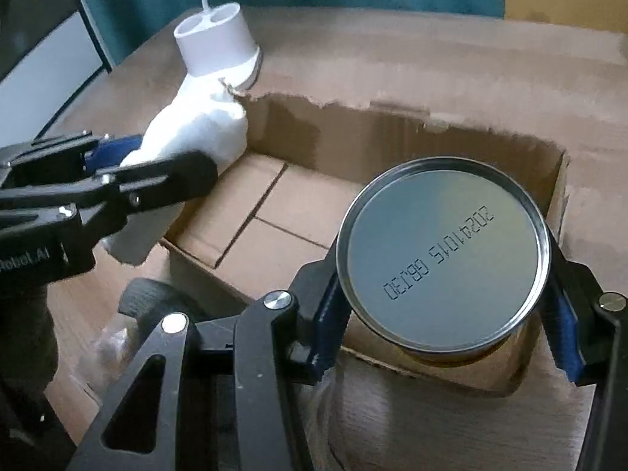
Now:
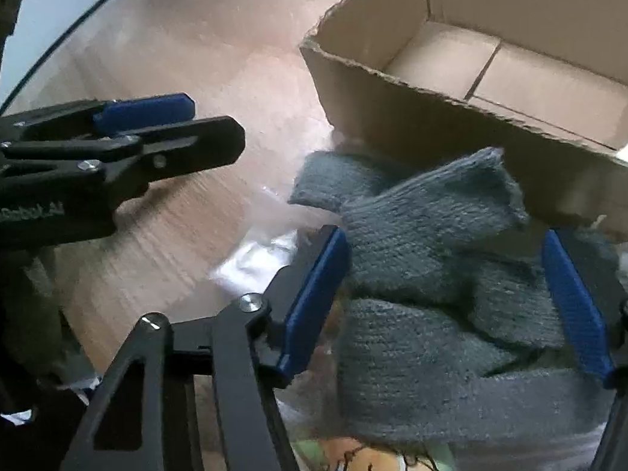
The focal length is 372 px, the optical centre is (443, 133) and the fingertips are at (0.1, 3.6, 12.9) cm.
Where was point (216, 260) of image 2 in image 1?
[99, 333]
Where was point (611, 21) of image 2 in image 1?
[346, 139]
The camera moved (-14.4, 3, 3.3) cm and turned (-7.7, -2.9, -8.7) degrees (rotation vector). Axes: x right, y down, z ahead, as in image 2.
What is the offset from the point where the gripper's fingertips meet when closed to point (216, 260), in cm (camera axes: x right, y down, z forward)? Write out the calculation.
In image 1: (99, 333)
Lens distortion: too large to triangulate
Estimated depth ≈ 15.0 cm
Right of the camera ≈ -11.2 cm
Down from the camera ≈ 6.2 cm
From the fingertips = (right, down, depth) − fingertips = (-11.2, 6.2, 15.0) − (0.1, 3.6, 12.9) = (-11.3, 2.6, 2.1) cm
Is that point where the fingertips would close? no
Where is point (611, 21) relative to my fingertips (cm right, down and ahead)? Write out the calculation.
In image 1: (346, 139)
Lens distortion: too large to triangulate
Estimated depth ≈ 19.5 cm
Right of the camera ≈ 9.8 cm
Down from the camera ≈ -6.5 cm
From the fingertips = (right, down, depth) − fingertips = (9.8, -6.5, 19.5) − (0.1, 3.6, 12.9) = (9.7, -10.1, 6.6) cm
Is that point where the fingertips would close? no
